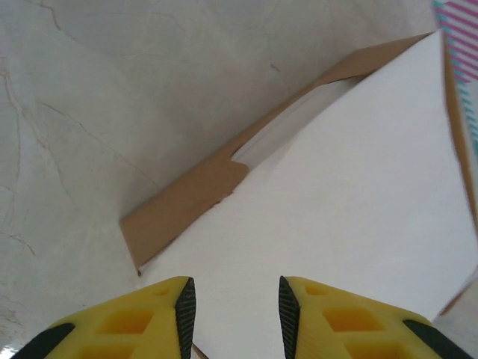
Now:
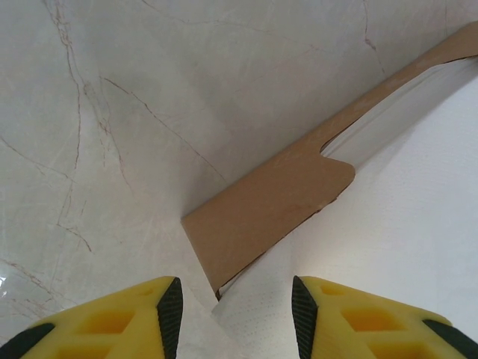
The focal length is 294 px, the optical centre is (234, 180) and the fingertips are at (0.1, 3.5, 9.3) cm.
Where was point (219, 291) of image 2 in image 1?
[139, 270]
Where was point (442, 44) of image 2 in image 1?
[336, 66]
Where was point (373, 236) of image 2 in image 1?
[271, 221]
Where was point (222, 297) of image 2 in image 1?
[142, 273]
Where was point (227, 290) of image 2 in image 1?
[147, 268]
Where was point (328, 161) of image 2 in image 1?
[232, 163]
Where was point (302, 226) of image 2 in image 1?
[206, 215]
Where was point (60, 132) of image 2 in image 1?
[1, 149]
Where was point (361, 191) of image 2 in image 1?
[257, 185]
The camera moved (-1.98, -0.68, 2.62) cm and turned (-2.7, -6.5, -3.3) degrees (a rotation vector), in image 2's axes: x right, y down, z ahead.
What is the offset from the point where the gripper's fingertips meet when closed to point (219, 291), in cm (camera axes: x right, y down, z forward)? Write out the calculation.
Same point in image 1: (139, 270)
Lens distortion: small
Without the rotation = (139, 270) rotated by (2.7, 6.5, 3.3) degrees = (171, 248)
Disparity in x = 171 - 219 = -48 px
Pixels from centre = 171 - 234 = -63 px
Depth = (focal length × move right - pixels from centre × move ahead) / disparity = (294 × (-1.98) - (-63) × 2.62) / (-48) = (-582.12 - (-165.06)) / (-48) = -417.06 / (-48) = 8.7 cm
Right of the camera = (x - centre x) × depth / focal length = (219 - 234) × 8.7 / 294 = -0.4 cm
Down from the camera = (y - centre y) × depth / focal length = (291 - 180) × 8.7 / 294 = 3.3 cm
Offset = (right, down, depth) - fingertips = (-0.4, 3.3, 8.7) - (0.1, 3.5, 9.3) = (-0.5, -0.2, -0.6) cm
Between the fingers? yes
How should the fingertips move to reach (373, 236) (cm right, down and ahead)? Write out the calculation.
Same point in image 1: (271, 221)
Lens distortion: small
Without the rotation = (271, 221) rotated by (2.7, 6.5, 3.3) degrees = (303, 211)
Disparity in x = 303 - 373 = -70 px
Pixels from centre = 303 - 234 = 69 px
Depth = (focal length × move right - pixels from centre × move ahead) / disparity = (294 × (-1.98) - 69 × 2.62) / (-70) = (-582.12 - 180.78) / (-70) = -762.9 / (-70) = 10.9 cm
Right of the camera = (x - centre x) × depth / focal length = (373 - 234) × 10.9 / 294 = 5.2 cm
Down from the camera = (y - centre y) × depth / focal length = (236 - 180) × 10.9 / 294 = 2.1 cm
Offset = (right, down, depth) - fingertips = (5.2, 2.1, 10.9) - (0.1, 3.5, 9.3) = (5.1, -1.4, 1.6) cm
Between the fingers? no
